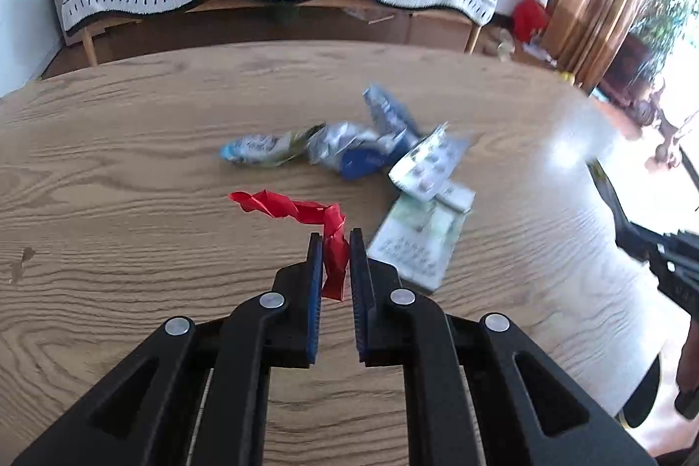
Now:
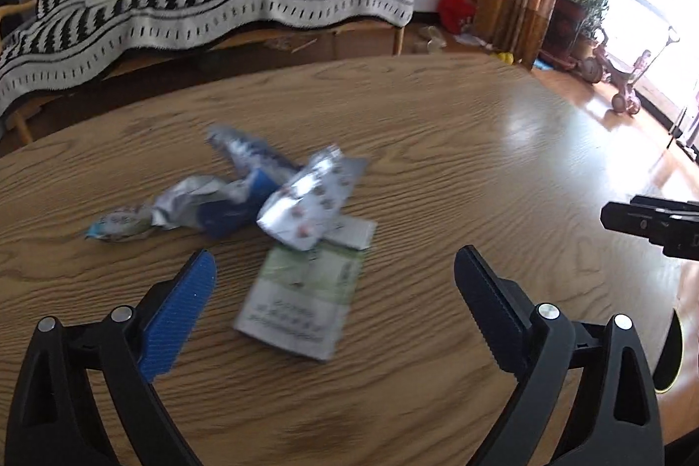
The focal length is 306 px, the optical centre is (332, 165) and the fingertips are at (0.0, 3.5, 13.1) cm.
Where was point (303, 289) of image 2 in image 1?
[421, 233]
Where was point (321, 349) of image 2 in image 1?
[433, 282]
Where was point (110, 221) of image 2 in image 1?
[246, 146]
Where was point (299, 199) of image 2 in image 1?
[418, 161]
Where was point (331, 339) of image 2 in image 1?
[439, 276]
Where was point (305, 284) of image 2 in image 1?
[423, 229]
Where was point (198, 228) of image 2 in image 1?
[335, 167]
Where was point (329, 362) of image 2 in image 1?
[434, 294]
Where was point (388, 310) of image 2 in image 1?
[475, 264]
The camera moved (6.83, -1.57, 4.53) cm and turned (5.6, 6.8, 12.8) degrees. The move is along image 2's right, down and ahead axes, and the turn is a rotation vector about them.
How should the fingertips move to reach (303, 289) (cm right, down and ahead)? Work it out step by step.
Match in image 1: (421, 233)
Lens distortion: too large to triangulate
Estimated depth ≈ 16.8 cm
Right of the camera ≈ -1.7 cm
Down from the camera ≈ 7.3 cm
Offset = (right, down, depth) - fingertips = (-1.7, 7.3, 16.8) - (0.0, 3.5, 13.1) = (-1.7, 3.8, 3.7) cm
Between the fingers? no
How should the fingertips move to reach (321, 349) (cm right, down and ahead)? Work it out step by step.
Match in image 1: (433, 282)
Lens distortion: too large to triangulate
Estimated depth ≈ 14.1 cm
Right of the camera ≈ -0.6 cm
Down from the camera ≈ 9.8 cm
Offset = (right, down, depth) - fingertips = (-0.6, 9.8, 14.1) - (0.0, 3.5, 13.1) = (-0.6, 6.3, 1.0) cm
Between the fingers? no
